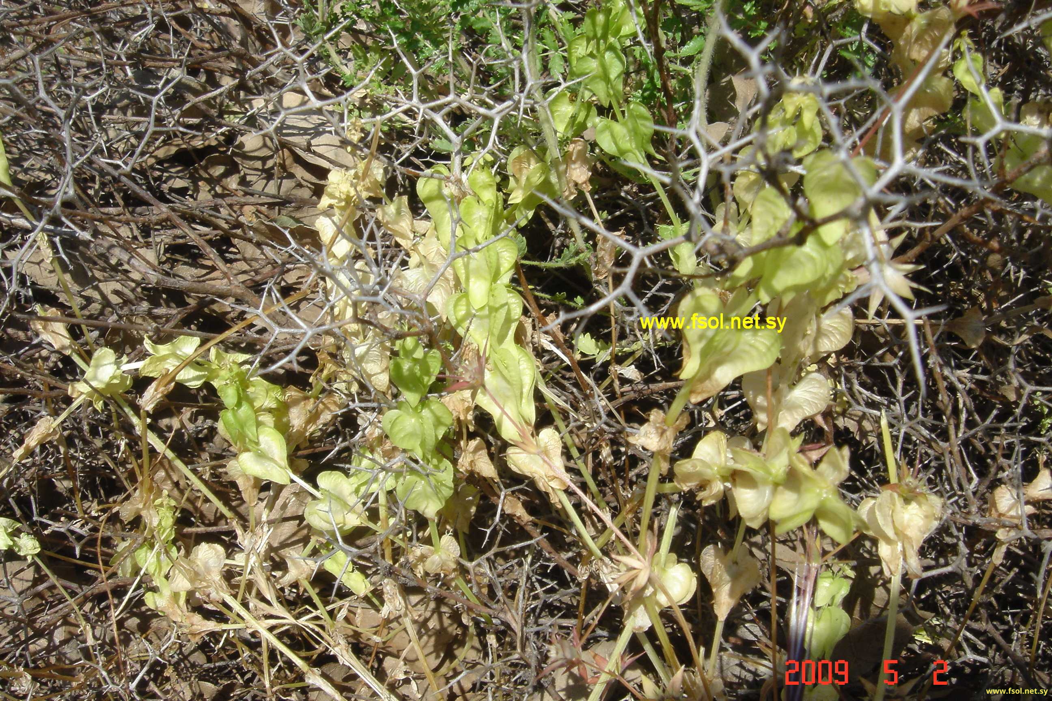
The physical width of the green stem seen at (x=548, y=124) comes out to 3 mm.
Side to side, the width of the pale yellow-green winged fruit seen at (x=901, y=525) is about 20 mm.
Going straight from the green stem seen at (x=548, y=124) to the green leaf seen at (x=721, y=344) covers 77 mm.
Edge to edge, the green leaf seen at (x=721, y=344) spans 18 mm.
